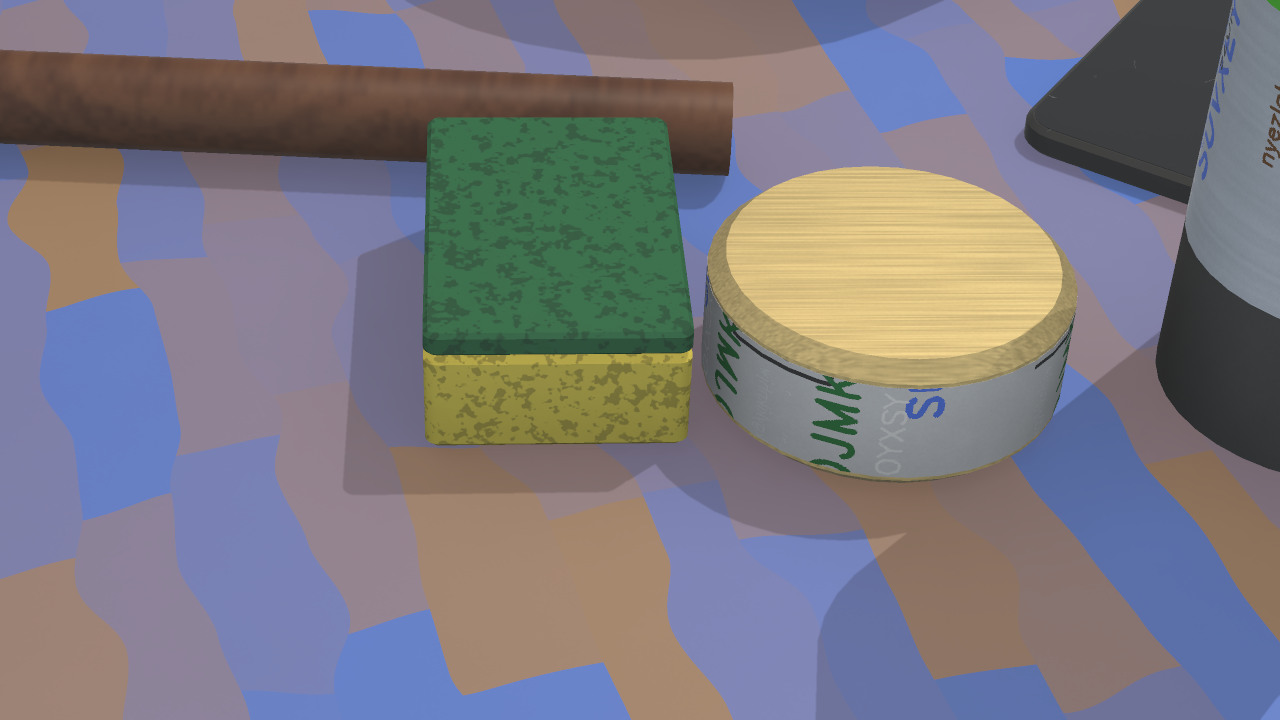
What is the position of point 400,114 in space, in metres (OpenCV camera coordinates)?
(-0.062, -0.064, 0.591)

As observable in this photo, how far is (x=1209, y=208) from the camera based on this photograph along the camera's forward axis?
50.7 cm

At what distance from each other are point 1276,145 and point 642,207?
0.15 meters

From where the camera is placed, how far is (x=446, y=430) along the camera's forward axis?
51.0 cm

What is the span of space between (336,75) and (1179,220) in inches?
8.86

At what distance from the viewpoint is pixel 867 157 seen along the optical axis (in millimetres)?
620

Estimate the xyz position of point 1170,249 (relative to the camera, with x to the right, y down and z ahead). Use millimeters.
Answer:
(138, -29, 590)

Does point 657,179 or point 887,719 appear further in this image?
point 657,179

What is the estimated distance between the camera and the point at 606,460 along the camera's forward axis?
0.51 m

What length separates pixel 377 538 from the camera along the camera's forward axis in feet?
1.61

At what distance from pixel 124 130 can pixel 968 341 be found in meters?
0.23

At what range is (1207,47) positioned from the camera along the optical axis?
0.66m

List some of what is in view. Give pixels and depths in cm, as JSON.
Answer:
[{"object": "can", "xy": [887, 323], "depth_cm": 50.0}]

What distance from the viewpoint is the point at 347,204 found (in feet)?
1.94

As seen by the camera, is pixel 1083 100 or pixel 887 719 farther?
pixel 1083 100

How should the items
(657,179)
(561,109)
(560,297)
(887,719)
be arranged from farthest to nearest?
(561,109)
(657,179)
(560,297)
(887,719)

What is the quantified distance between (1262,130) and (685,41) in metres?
0.22

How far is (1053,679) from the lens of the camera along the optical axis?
463mm
